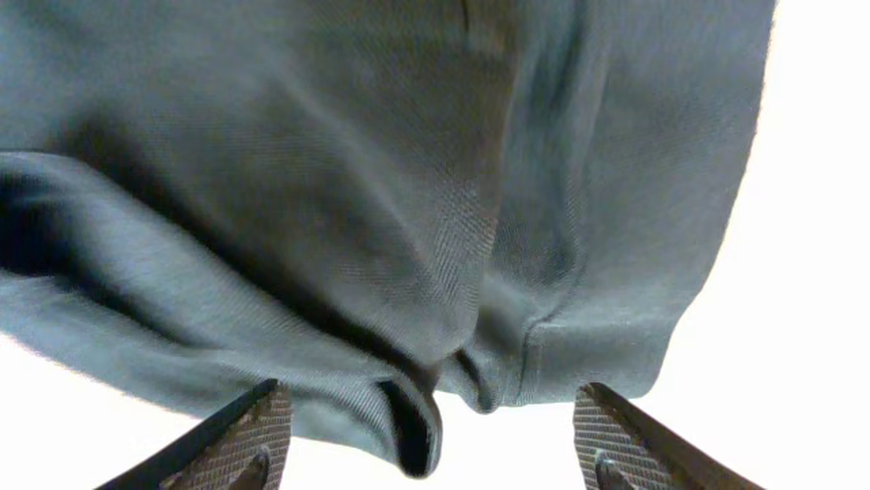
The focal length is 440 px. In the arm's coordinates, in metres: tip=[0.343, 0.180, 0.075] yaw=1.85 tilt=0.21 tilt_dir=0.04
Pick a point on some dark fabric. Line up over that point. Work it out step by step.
Dark fabric: pixel (511, 223)
Where the gripper would land: (443, 213)
Offset right in the picture ≈ 0.022 m
Offset up in the picture ≈ 0.005 m (as if seen from straight overhead; perspective puts the point's pixel below the landing spot)
Picture right, in the arm's axes = (cos(yaw), sin(yaw)) = (cos(1.85), sin(1.85)) = (-0.276, 0.961)
Picture up, in the arm's axes = (-sin(yaw), cos(yaw)) = (-0.961, -0.276)
Move = offset right · picture right + offset up · picture up = 0.022 · (-0.276, 0.961) + 0.005 · (-0.961, -0.276) = (-0.011, 0.020) m
Goal = tip + move = (0.343, 0.180) + (-0.011, 0.020) = (0.332, 0.200) m
Length of the move = √((-0.011)² + 0.020²) = 0.023 m
Lined up already (within 0.02 m)? 0.023 ≥ 0.02, so no
